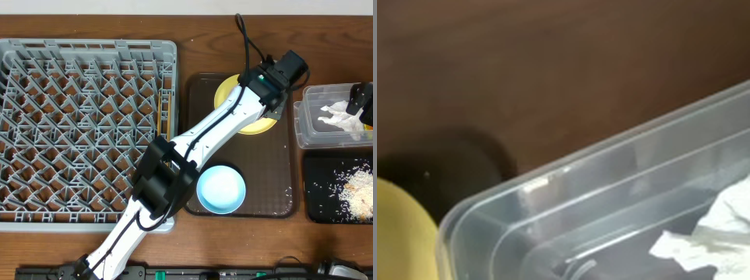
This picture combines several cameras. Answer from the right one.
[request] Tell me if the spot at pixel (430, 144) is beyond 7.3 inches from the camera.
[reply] Yep
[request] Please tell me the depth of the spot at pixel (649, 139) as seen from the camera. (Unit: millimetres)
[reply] Roughly 254 millimetres
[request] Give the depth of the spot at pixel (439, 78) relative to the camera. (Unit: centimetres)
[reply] Roughly 42.9 centimetres
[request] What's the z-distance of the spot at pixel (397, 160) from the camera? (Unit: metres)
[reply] Roughly 0.414 metres
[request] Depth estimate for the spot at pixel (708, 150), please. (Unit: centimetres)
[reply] Roughly 27.7 centimetres
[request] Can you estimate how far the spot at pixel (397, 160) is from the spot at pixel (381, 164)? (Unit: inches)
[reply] Roughly 0.4 inches
